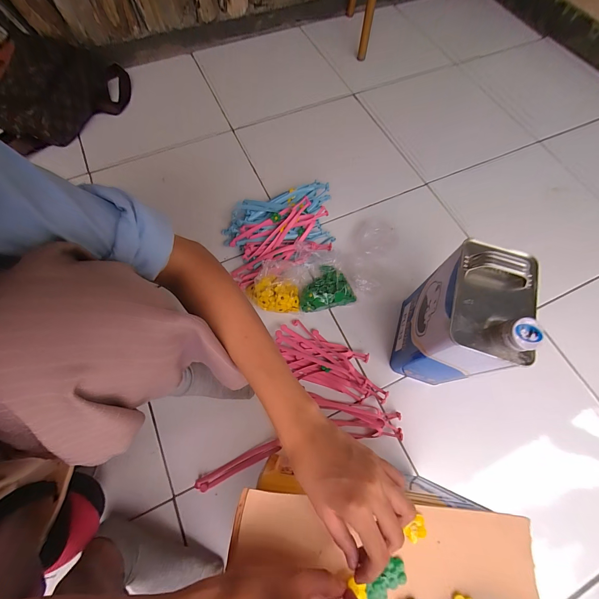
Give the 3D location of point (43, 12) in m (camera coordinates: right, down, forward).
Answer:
(-0.635, -0.712, 0.704)

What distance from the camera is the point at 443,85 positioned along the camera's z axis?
894mm

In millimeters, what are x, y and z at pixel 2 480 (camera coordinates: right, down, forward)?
(-280, 171, 268)

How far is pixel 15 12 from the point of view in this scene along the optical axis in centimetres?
68.6

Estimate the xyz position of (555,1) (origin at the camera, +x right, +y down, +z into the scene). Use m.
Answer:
(0.809, -0.943, 0.900)

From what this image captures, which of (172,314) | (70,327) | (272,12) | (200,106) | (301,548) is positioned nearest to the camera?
(70,327)

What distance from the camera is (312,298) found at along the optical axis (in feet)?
1.889

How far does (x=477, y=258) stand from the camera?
0.389 m

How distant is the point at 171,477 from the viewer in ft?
1.613

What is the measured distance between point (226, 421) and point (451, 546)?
15.08 inches

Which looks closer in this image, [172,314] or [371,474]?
[172,314]

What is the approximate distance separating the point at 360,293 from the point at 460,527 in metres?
0.422

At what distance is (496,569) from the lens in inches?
10.41

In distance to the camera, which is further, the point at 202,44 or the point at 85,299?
the point at 202,44

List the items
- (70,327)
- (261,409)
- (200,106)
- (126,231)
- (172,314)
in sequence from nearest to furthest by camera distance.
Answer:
1. (70,327)
2. (172,314)
3. (126,231)
4. (261,409)
5. (200,106)

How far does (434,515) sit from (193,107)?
1.014 m

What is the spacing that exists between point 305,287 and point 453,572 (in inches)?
17.64

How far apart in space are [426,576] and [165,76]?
1149 millimetres

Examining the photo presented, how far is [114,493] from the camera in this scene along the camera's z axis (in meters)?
0.474

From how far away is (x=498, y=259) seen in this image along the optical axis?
0.380 metres

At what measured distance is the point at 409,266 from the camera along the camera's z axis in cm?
79.7

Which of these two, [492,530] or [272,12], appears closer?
[492,530]

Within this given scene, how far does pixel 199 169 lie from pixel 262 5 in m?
0.587
